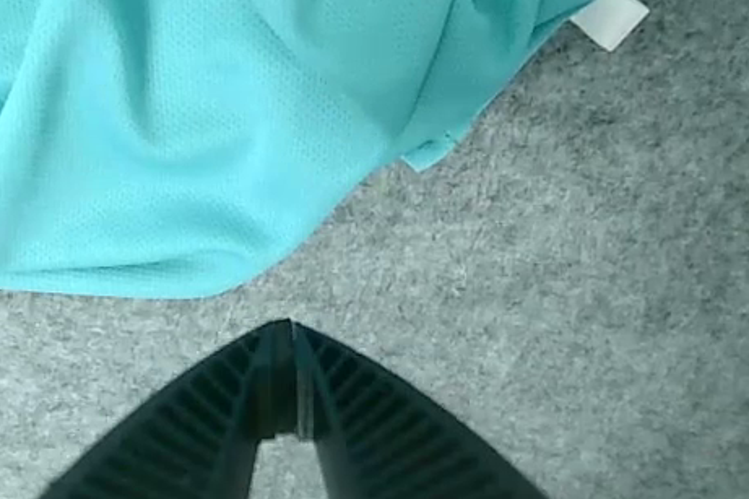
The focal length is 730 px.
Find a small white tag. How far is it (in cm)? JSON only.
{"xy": [616, 12], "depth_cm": 16.7}
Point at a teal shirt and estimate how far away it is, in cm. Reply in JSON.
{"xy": [121, 52], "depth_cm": 15.5}
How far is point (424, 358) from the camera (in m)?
0.217
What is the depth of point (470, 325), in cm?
21.4
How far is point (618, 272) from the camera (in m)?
0.209
